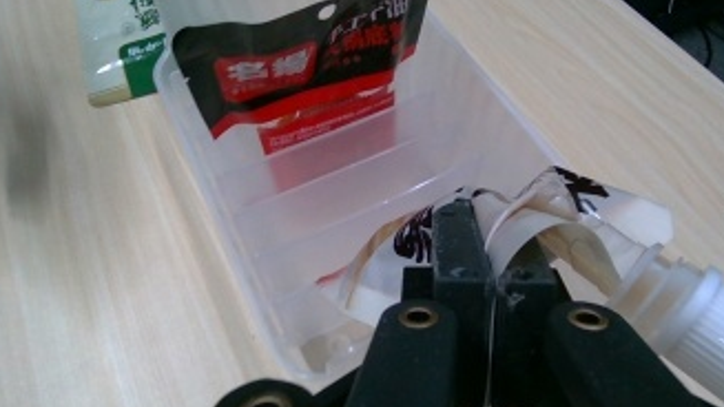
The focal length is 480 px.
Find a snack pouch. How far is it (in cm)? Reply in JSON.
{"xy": [288, 76], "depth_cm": 21.5}
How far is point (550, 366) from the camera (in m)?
0.068
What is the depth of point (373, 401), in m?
0.055
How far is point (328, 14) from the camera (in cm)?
19.0
